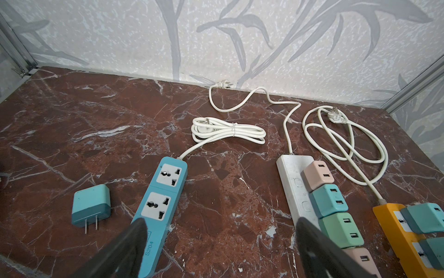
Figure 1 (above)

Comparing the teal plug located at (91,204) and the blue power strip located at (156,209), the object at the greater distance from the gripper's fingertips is the teal plug.
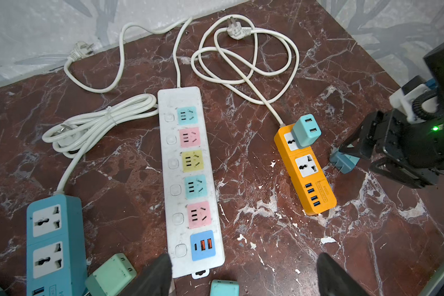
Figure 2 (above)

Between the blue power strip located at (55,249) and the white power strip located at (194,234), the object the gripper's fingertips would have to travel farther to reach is the blue power strip.
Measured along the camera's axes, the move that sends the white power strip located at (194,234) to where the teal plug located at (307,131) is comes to 0.178 m right, 0.148 m up and 0.026 m forward.
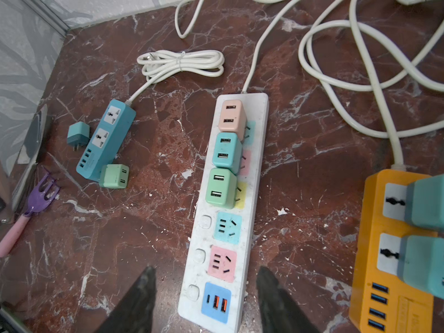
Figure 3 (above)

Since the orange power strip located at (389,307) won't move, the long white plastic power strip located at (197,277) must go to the right in the image to meet it.
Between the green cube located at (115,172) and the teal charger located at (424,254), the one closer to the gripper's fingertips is the teal charger.
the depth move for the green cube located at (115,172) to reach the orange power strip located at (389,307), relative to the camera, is closer
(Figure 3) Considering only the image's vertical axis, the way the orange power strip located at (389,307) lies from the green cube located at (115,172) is down.
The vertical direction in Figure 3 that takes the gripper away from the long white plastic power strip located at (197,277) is up.
